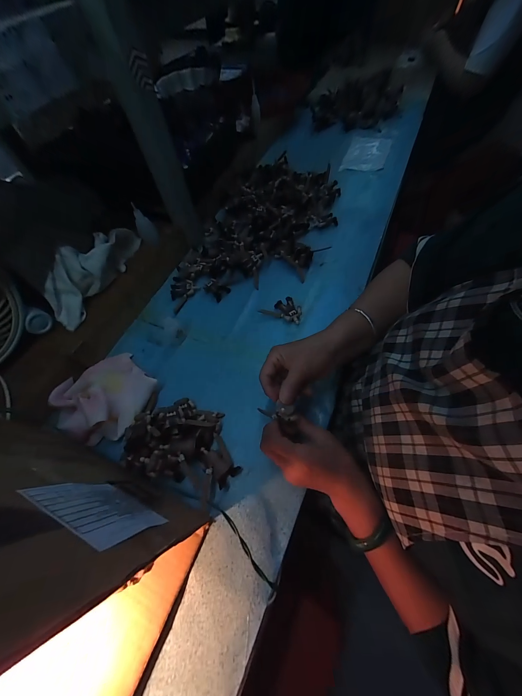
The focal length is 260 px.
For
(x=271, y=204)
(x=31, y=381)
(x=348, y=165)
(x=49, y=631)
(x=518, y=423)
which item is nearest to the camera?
(x=49, y=631)

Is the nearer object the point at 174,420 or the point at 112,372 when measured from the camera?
the point at 174,420

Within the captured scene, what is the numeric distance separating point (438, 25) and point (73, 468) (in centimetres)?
196.0

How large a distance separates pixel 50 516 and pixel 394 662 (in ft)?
3.645

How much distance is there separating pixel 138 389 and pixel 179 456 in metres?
0.152

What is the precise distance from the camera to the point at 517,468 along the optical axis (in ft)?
0.543

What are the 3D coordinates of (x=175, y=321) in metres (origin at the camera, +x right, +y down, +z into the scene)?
(-0.169, -0.054, 0.508)

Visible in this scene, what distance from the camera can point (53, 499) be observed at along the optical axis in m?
0.188

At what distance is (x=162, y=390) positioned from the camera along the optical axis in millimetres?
445

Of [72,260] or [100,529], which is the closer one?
[100,529]

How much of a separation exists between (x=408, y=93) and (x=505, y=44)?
297 mm

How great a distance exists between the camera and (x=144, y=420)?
383 millimetres

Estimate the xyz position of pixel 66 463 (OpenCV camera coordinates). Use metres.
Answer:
(-0.216, 0.128, 0.285)

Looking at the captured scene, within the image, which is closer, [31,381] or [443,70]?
[31,381]

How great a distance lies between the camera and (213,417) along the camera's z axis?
0.396 m

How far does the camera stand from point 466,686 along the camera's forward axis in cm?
23.1

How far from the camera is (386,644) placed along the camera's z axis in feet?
2.502

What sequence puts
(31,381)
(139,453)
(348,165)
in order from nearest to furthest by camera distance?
(139,453) → (31,381) → (348,165)

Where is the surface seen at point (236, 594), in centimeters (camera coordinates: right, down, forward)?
(-2.9, 29.7, 30.8)

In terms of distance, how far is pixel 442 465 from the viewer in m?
0.223

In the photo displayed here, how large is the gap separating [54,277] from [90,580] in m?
0.474

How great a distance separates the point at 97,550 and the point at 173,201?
0.614 meters

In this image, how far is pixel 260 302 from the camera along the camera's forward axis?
52.2 centimetres
